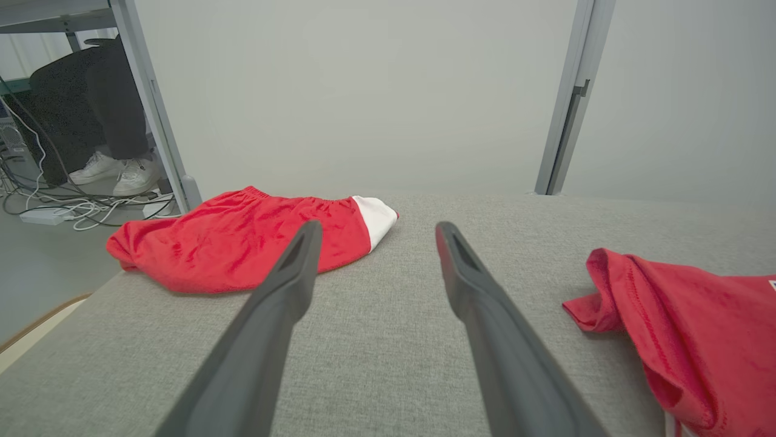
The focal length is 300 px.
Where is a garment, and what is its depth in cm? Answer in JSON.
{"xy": [211, 250], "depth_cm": 29.0}
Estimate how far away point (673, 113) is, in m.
0.607
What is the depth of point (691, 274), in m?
0.207
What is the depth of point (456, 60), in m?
0.620
